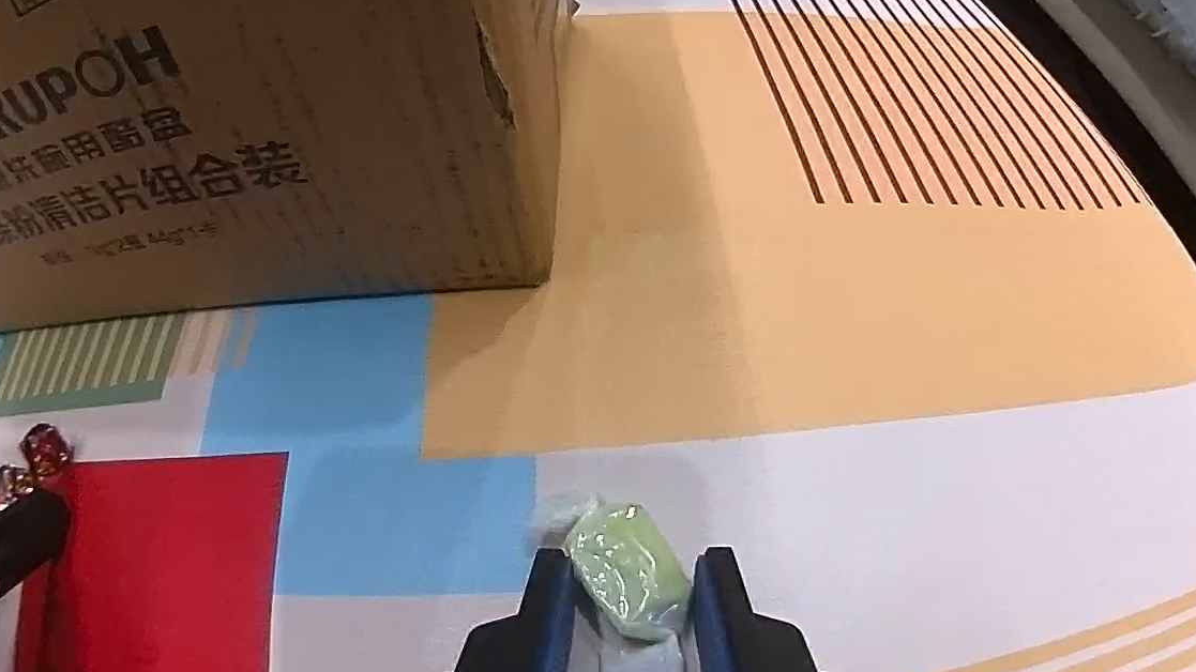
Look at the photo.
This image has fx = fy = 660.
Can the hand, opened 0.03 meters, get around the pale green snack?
yes
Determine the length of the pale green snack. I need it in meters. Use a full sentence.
From one end to the other, the pale green snack is roughly 0.030 meters.
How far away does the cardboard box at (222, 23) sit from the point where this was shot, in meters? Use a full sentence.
The range from the camera to the cardboard box at (222, 23) is 0.087 meters.
